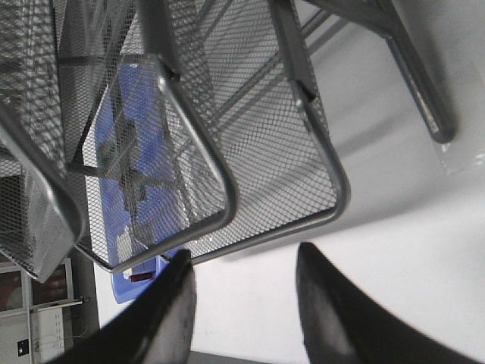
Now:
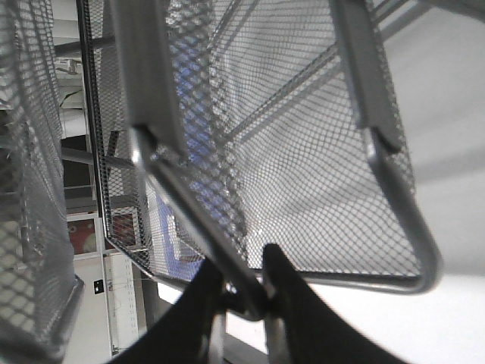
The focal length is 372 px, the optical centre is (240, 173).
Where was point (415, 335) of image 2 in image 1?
hidden
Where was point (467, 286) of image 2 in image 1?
[376, 229]
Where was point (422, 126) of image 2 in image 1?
[339, 115]
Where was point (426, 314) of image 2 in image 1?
[349, 261]
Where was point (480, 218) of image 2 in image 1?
[380, 175]
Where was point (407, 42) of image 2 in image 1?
[325, 55]
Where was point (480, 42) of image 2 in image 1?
[372, 51]
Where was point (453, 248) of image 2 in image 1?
[364, 202]
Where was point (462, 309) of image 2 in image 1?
[374, 248]
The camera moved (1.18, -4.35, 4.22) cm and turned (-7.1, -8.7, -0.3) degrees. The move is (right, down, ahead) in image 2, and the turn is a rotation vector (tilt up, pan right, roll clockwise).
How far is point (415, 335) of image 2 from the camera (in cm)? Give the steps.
Same point in image 1: hidden, so can't triangulate
Depth ≈ 19.7 cm
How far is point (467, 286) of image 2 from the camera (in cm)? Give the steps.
Same point in image 1: (376, 229)
Lens distortion: small
Corrected for the turn = (376, 229) rotated by (7.1, 8.7, 0.3) degrees = (442, 186)
Disparity in y = 186 − 286 = -100 px
Pixels from centre = 186 − 173 = 13 px
Depth = (focal length × move down − pixels from centre × move ahead) ÷ disparity = (372 × (-4.35) − 13 × 4.22) ÷ (-100) = (-1618.2 − 54.86) ÷ (-100) = -1673.06 ÷ (-100) = 16.7 cm
